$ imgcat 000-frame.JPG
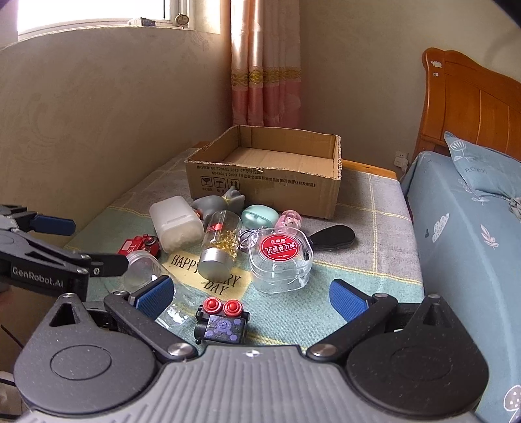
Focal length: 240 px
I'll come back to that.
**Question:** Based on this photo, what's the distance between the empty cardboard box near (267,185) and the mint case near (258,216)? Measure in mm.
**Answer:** 51 mm

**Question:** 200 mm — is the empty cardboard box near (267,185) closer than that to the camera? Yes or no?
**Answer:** no

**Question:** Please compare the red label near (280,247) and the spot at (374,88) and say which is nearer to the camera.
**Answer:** the red label near (280,247)

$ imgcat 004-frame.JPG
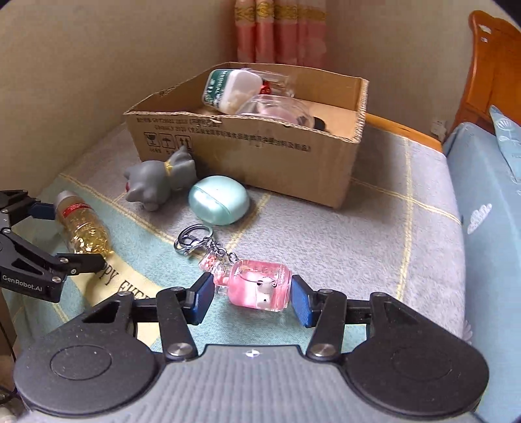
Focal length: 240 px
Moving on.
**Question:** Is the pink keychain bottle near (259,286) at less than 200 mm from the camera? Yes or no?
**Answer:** yes

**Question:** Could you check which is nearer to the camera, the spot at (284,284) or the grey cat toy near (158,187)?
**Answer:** the spot at (284,284)

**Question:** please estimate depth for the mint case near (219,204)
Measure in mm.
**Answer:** 210 mm

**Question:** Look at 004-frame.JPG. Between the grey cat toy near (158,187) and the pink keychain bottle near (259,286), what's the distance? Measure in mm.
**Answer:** 141 mm

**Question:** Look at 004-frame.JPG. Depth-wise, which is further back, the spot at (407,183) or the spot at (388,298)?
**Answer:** the spot at (407,183)

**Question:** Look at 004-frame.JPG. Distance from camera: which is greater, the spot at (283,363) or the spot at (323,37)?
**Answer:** the spot at (323,37)

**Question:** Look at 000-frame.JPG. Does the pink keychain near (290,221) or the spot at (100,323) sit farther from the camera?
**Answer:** the pink keychain near (290,221)

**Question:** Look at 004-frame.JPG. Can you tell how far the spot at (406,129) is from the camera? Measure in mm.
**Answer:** 344 mm

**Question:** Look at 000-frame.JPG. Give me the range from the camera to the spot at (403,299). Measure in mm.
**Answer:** 253 mm

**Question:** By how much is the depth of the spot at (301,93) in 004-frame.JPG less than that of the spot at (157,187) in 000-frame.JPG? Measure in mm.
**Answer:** 100 mm

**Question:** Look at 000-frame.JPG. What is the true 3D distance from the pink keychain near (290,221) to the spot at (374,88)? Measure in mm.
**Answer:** 1269 mm

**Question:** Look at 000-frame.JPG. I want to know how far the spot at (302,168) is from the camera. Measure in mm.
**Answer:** 500 mm

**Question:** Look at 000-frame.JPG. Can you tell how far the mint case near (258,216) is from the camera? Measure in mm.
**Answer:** 360 mm

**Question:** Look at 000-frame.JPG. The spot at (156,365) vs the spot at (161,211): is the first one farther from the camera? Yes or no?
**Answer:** no

